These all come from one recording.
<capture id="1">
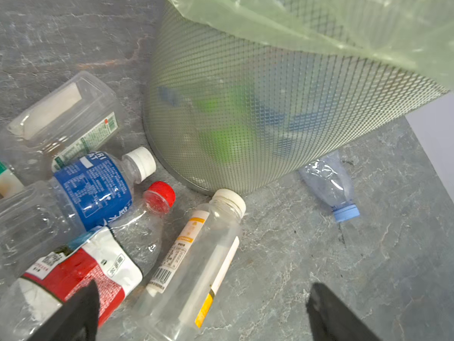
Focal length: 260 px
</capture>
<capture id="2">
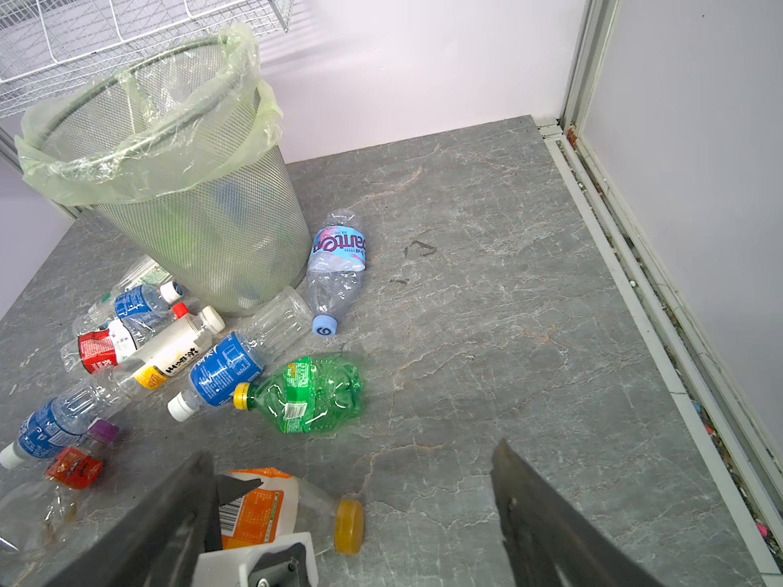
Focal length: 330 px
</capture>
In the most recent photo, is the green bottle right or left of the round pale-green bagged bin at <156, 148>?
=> right
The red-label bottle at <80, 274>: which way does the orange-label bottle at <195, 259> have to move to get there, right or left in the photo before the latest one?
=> left
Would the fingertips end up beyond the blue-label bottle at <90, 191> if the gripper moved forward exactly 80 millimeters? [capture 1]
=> no
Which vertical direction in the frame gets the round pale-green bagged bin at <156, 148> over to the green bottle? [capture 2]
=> down
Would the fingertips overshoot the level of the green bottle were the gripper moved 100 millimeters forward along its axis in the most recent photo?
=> no
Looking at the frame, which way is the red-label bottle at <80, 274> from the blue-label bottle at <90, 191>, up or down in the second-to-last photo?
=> down
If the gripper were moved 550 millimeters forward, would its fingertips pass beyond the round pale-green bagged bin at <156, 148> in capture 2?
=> yes
